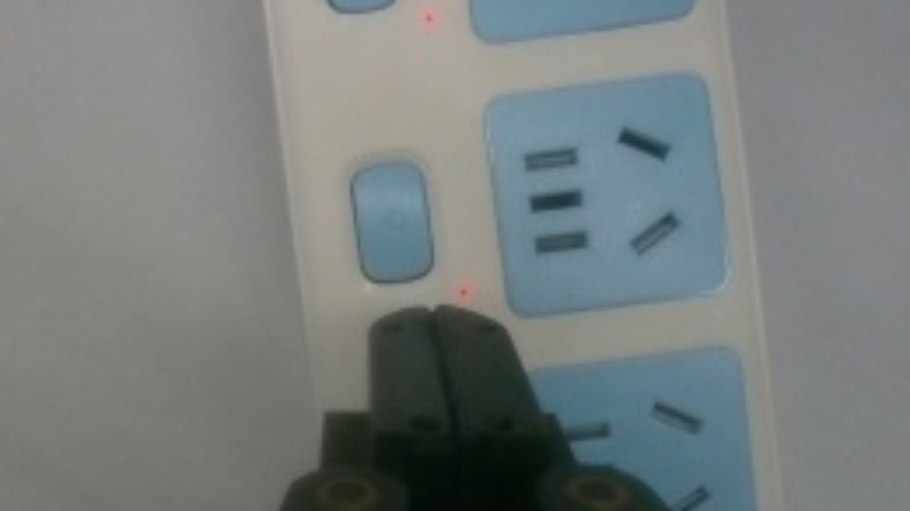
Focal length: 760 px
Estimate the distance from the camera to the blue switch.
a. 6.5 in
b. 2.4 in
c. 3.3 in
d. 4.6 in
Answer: d.
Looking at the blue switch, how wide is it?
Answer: 0.4 in.
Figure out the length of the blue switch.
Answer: 0.7 in.
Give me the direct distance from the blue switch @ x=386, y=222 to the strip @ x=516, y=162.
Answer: 0.9 in.
